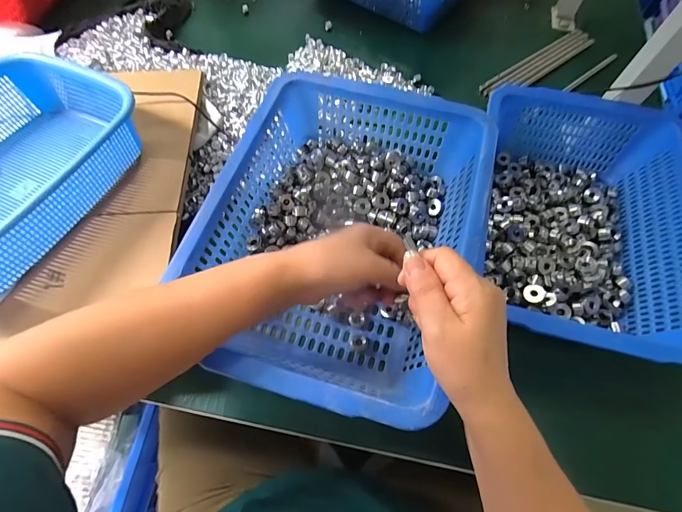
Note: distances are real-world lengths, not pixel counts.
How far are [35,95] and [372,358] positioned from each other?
0.532 m

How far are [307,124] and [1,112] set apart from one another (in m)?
0.375

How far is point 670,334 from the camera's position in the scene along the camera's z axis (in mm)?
356

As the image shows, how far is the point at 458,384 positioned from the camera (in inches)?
9.35

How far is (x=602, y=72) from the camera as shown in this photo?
60.0cm

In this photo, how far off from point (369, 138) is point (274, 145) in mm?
127

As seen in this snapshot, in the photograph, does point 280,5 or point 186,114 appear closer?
point 186,114

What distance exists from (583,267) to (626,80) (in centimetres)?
23.7

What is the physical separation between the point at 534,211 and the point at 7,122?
66.9 cm

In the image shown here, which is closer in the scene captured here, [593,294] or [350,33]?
[593,294]

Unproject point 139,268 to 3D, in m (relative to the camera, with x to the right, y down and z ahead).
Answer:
(-0.216, 0.014, 0.385)

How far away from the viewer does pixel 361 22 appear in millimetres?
681

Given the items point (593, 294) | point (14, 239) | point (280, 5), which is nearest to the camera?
point (14, 239)

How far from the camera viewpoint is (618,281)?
1.361 feet

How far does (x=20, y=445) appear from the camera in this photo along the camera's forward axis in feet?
0.637

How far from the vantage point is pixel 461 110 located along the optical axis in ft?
1.386

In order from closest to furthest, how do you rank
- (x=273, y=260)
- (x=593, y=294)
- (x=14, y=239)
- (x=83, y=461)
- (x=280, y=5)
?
(x=273, y=260), (x=14, y=239), (x=593, y=294), (x=83, y=461), (x=280, y=5)

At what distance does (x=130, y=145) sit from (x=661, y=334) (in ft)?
2.016

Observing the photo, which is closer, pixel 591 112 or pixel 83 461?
pixel 591 112

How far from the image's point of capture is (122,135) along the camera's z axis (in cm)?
40.9

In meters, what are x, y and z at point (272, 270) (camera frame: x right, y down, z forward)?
(-0.053, 0.011, 0.280)

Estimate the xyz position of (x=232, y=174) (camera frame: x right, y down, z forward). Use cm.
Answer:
(-11.6, -8.7, 38.1)

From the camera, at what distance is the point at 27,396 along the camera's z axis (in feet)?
0.716
